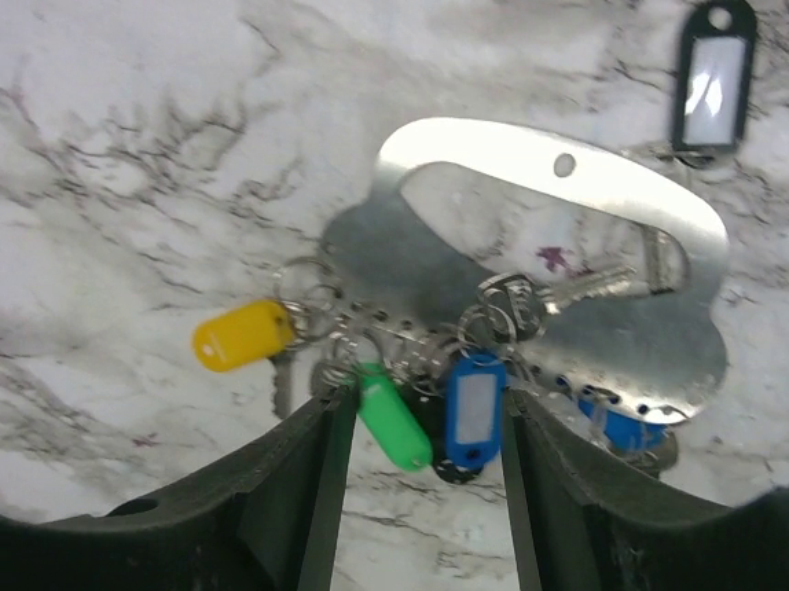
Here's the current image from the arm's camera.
Operator: Along the camera's left-right direction, which way would the dark tag near 715,69 have to move to get farther from the yellow tag near 243,336: right or left?
Robot: Right
Operator: From the camera's view, which of left or right makes the statement 'the dark tag near 715,69 lies to the ___ of the yellow tag near 243,336' untrue?
Robot: Left
Operator: Sharing only one half of the picture, right or left, which half would mostly show the silvery metal plate near 646,330?
Robot: Right
Operator: Laying a cloth over one half of the frame, right or left, which half leaves the part of the silvery metal plate near 646,330 covered?
Robot: Right
